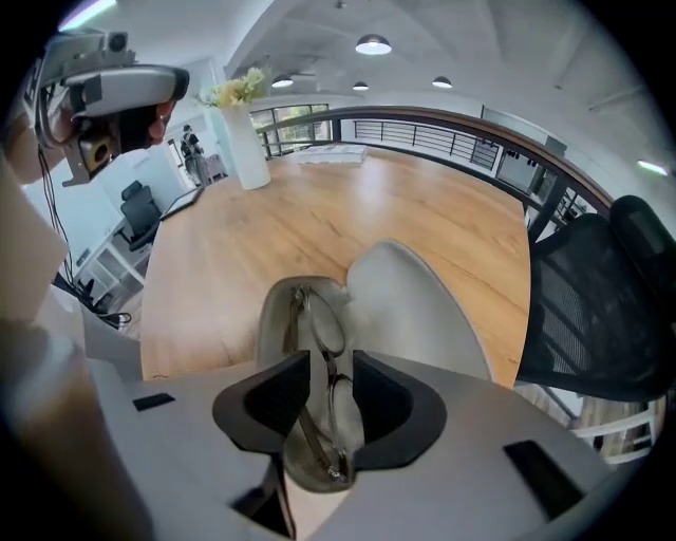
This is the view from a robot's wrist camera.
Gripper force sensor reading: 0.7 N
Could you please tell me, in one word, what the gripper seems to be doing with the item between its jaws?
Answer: Grasping
Which sits further from the lens, the wooden table at (318, 223) or the point at (374, 180)?
Answer: point at (374, 180)
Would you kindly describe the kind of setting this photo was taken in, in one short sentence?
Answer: It appears to be an indoor office-like space with ceiling lights and a railing.
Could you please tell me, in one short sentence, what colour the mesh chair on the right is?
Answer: The mesh chair on the right is black.
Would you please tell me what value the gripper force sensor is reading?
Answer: The gripper force sensor is reading 0.7 N.
the depth at the point at (380, 184)? In centimetres, please. Digits only.
Answer: 38.9
